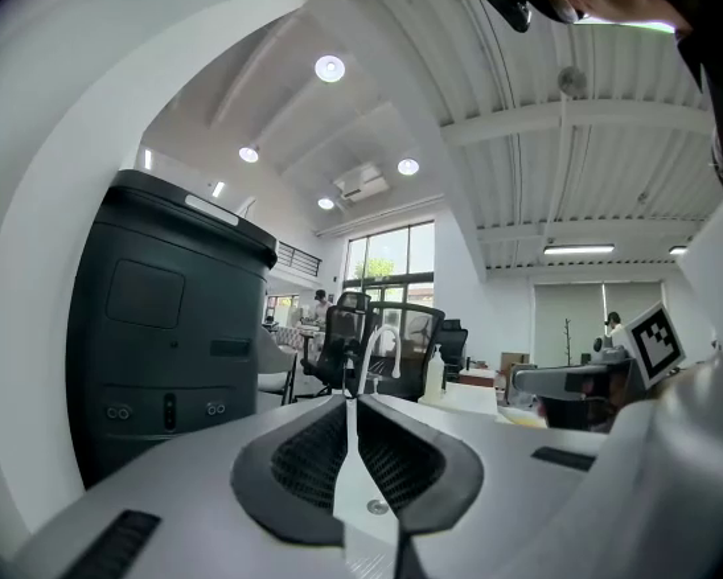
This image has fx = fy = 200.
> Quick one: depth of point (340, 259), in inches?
286.9 inches
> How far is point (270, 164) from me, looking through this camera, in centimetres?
556.1 centimetres
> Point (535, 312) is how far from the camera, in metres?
3.591 metres
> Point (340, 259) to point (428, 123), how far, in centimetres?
617.7 centimetres
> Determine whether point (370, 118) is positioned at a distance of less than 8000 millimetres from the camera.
yes
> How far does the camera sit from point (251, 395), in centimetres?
49.5 centimetres
